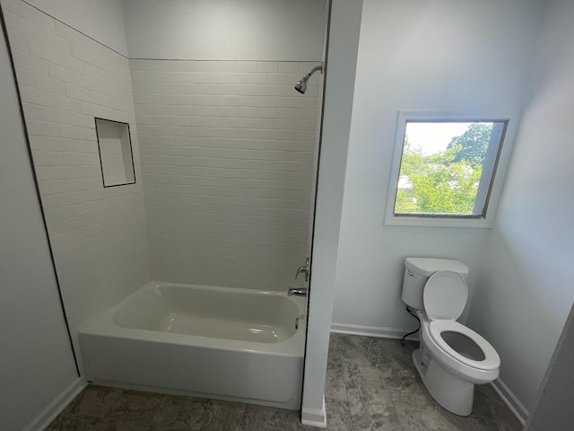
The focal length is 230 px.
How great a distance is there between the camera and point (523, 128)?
5.20ft

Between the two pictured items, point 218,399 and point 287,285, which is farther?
point 287,285

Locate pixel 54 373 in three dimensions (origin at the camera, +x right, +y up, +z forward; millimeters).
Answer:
(-1366, -929, 1378)

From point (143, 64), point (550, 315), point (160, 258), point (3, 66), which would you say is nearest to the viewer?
point (3, 66)

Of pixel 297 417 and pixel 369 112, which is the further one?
pixel 369 112

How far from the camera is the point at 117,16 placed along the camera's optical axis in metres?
1.65

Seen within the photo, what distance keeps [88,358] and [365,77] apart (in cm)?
263

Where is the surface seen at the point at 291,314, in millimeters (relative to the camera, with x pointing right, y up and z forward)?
(42, -841, 1992)

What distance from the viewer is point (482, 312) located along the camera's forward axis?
6.05 feet

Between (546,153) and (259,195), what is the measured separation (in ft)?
6.15

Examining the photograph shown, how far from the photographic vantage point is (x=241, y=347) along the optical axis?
1396 mm

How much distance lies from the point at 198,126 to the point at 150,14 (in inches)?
32.0

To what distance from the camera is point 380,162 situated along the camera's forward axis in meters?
1.76

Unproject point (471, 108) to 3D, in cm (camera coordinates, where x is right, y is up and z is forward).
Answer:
(127, 74, 162)

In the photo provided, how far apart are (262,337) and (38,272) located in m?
1.54

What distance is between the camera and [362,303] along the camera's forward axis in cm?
206

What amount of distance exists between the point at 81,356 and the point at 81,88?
1688 mm

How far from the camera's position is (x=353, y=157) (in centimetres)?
177

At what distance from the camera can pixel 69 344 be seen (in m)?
1.46

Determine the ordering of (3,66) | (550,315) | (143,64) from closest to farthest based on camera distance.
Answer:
(3,66), (550,315), (143,64)

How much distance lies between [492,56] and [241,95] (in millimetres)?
1714

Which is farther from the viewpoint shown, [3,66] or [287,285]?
[287,285]

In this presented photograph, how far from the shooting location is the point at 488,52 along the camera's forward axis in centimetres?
154
